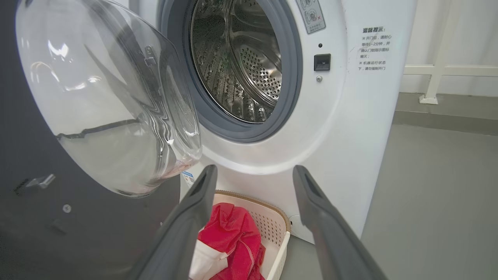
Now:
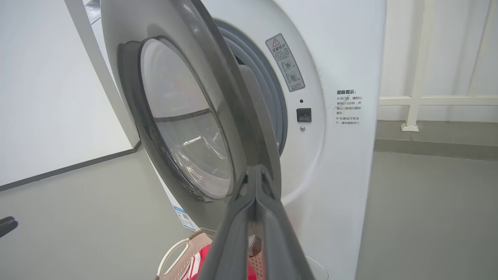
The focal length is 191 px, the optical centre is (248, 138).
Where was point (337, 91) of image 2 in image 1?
[364, 29]
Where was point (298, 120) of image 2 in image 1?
[315, 69]
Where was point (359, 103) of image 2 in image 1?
[388, 44]
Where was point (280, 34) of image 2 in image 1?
out of view
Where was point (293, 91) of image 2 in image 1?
[312, 33]
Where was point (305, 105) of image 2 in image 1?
[324, 50]
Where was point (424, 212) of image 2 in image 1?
[435, 184]
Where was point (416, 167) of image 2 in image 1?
[431, 140]
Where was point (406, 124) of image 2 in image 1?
[425, 96]
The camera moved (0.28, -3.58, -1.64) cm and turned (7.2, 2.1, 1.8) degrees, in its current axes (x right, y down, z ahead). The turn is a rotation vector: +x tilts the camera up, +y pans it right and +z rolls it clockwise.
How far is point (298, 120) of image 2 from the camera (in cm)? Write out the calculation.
Match in image 1: (315, 69)
Lens distortion: small
Without the rotation = (315, 69) rotated by (-7.2, -2.1, -1.8) degrees = (303, 94)
Disparity in y = 94 − 120 = -26 px
Pixels from centre = 94 − 138 = -44 px
Depth = (focal length × move down − pixels from centre × move ahead) / disparity = (191 × (-3.58) − (-44) × (-1.64)) / (-26) = (-683.78 − 72.16) / (-26) = -755.94 / (-26) = 29.1 cm
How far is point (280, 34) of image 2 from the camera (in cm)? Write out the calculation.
Match in image 1: out of view, so can't triangulate
Depth by eye ≈ 24.8 cm
